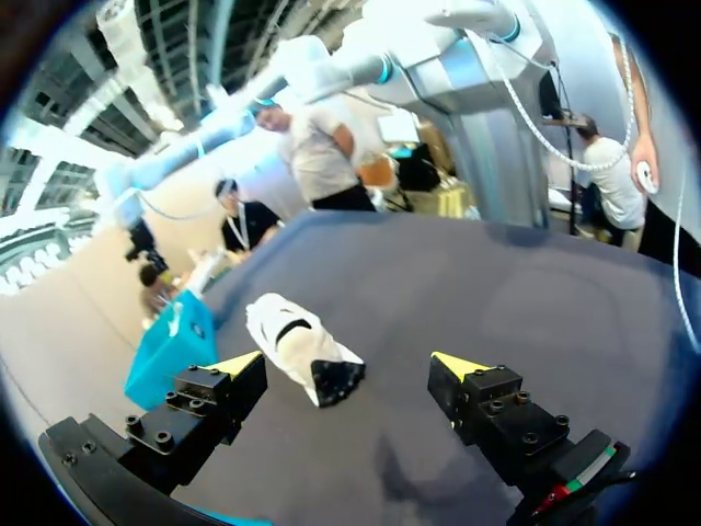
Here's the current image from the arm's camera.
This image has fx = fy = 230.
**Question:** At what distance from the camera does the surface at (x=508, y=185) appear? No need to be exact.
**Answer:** Approx. 57 centimeters

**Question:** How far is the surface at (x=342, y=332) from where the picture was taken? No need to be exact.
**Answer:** Approx. 39 centimeters

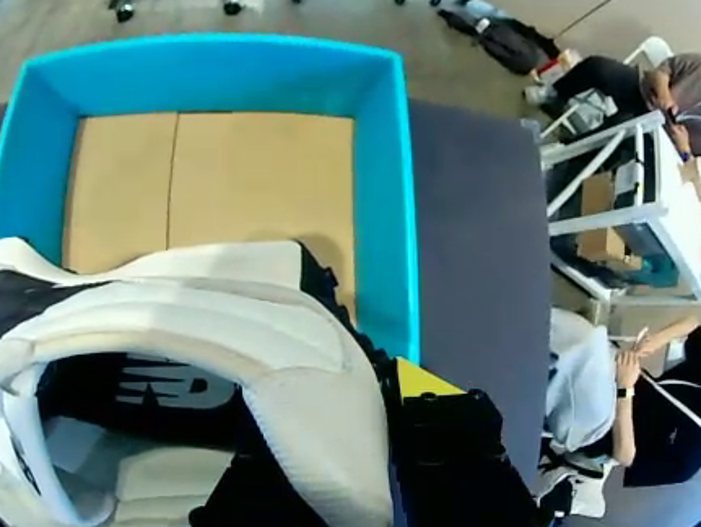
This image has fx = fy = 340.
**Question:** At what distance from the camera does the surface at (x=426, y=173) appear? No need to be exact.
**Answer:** Approx. 43 centimeters

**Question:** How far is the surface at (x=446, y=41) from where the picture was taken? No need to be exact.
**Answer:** Approx. 136 centimeters

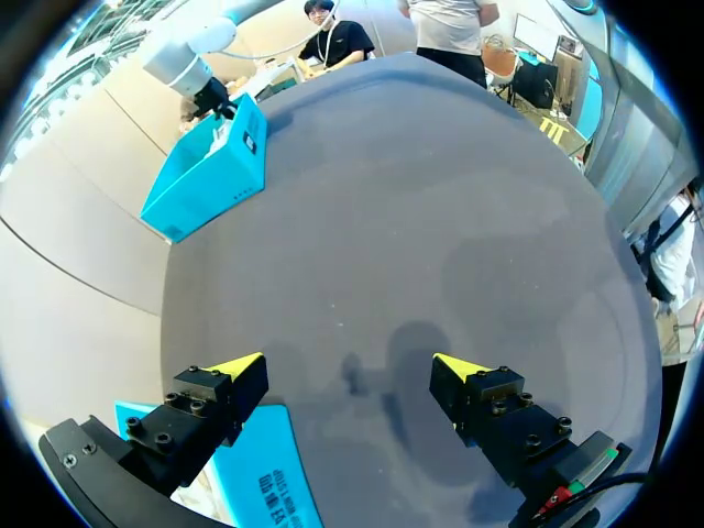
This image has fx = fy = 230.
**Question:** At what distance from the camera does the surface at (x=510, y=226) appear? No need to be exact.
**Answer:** Approx. 27 centimeters

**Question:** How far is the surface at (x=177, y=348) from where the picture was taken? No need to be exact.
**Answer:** Approx. 36 centimeters

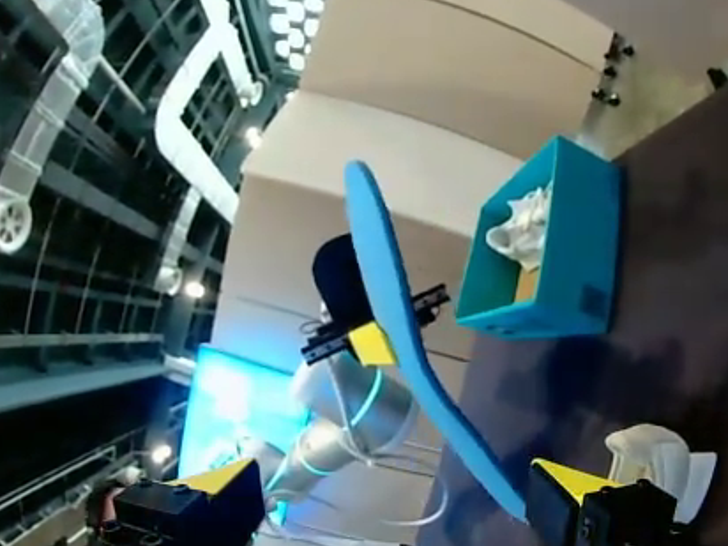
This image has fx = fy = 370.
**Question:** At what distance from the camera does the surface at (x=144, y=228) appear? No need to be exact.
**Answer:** Approx. 511 centimeters

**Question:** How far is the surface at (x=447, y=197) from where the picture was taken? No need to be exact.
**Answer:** Approx. 191 centimeters

